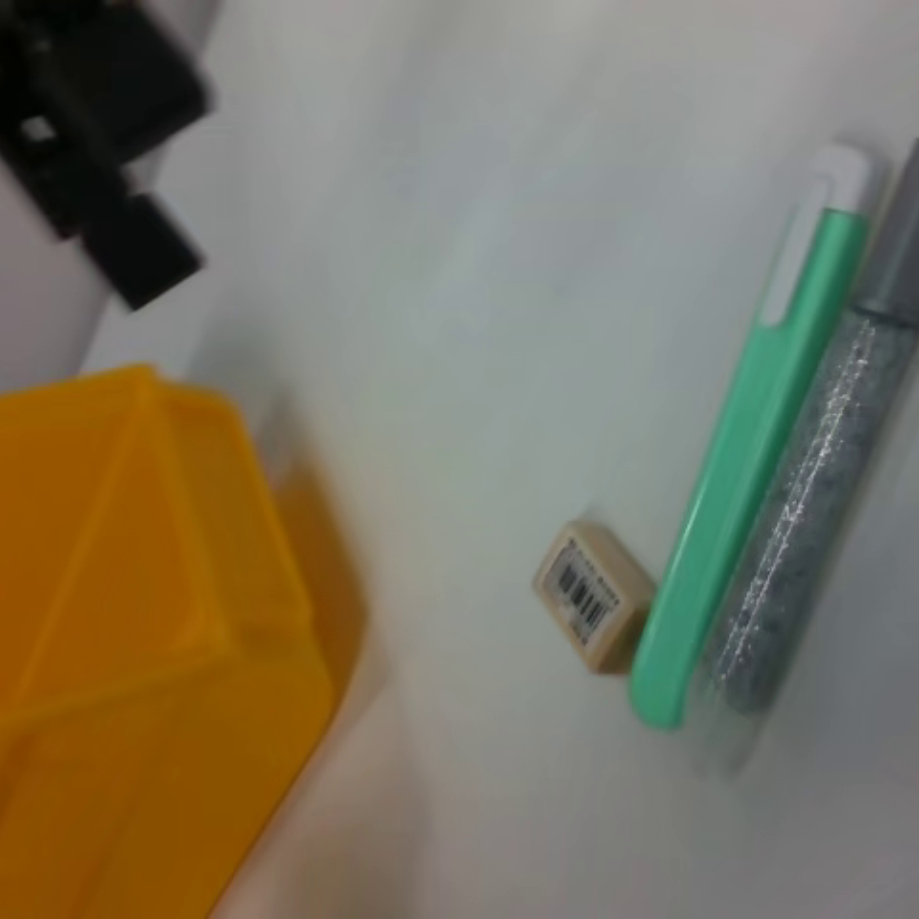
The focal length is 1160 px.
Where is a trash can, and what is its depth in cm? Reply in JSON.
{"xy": [83, 653], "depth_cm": 48.7}
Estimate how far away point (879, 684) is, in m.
0.220
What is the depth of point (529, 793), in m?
0.301
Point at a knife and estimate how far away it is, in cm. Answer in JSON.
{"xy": [751, 441], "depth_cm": 23.7}
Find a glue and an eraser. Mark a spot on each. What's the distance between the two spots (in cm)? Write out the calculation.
Glue: pixel (837, 498), depth ≈ 22.4 cm
Eraser: pixel (598, 596), depth ≈ 27.0 cm
Offset in the image plane ≈ 4.4 cm
Depth offset = 27.0 - 22.4 = 4.6 cm
Total distance = sqrt(offset in the image plane^2 + depth offset^2) = sqrt(4.4^2 + 4.6^2) = 6.4 cm
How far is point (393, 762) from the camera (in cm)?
35.6
